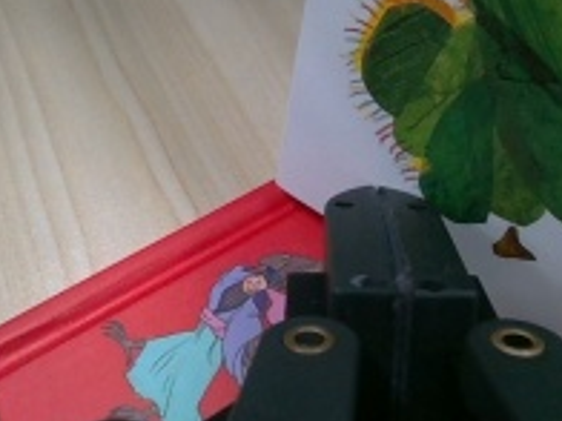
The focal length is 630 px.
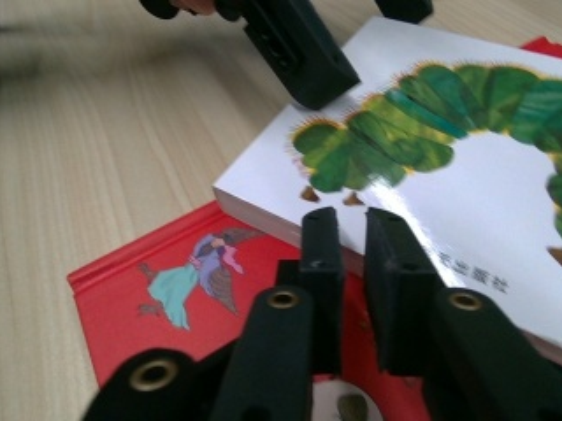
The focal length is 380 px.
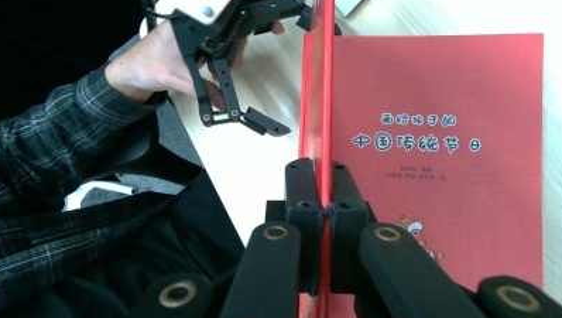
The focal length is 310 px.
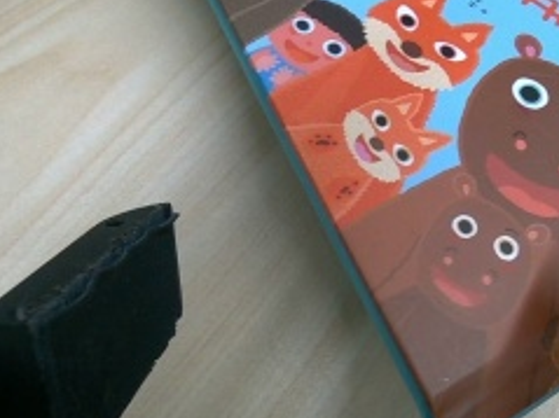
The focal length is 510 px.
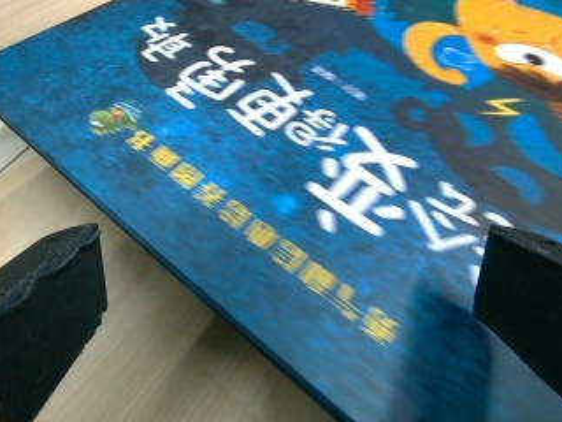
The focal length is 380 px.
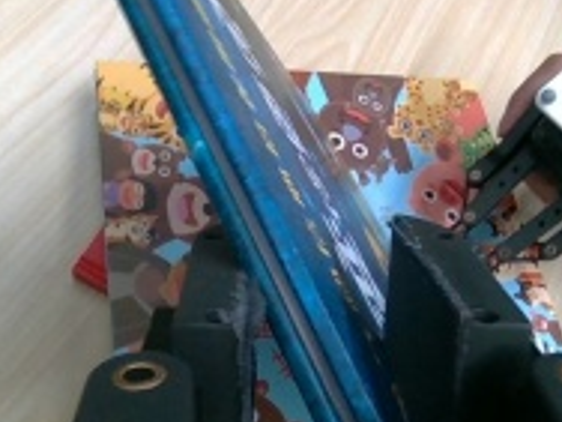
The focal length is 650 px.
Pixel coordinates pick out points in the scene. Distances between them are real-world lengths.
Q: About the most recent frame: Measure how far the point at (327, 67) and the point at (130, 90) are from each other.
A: 15.5 cm
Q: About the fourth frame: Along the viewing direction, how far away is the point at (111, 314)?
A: 7.2 cm
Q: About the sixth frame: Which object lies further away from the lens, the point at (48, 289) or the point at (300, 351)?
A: the point at (48, 289)
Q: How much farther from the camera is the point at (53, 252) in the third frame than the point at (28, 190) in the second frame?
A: 16.7 cm
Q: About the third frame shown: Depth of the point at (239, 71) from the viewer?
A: 36.5 cm
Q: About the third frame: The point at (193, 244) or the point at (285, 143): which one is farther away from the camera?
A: the point at (193, 244)
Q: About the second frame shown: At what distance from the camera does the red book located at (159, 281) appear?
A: 13.1 cm
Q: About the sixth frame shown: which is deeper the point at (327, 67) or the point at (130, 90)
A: the point at (327, 67)
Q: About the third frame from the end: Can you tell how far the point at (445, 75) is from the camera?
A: 10.7 cm
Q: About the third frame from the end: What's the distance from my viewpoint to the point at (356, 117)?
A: 10.9 cm
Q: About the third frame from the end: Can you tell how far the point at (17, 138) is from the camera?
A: 14.9 cm
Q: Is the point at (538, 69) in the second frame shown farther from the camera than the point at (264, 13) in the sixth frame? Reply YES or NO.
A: NO
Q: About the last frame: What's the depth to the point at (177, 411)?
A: 6.2 cm
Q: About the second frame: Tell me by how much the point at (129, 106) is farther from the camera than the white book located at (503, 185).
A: 9.2 cm
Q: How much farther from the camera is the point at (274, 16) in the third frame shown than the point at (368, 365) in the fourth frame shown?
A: 12.6 cm
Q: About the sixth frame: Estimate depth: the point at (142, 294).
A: 31.7 cm
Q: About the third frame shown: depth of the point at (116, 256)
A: 40.6 cm
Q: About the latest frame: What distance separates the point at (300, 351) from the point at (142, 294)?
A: 24.3 cm
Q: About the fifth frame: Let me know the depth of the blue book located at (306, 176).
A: 11.3 cm
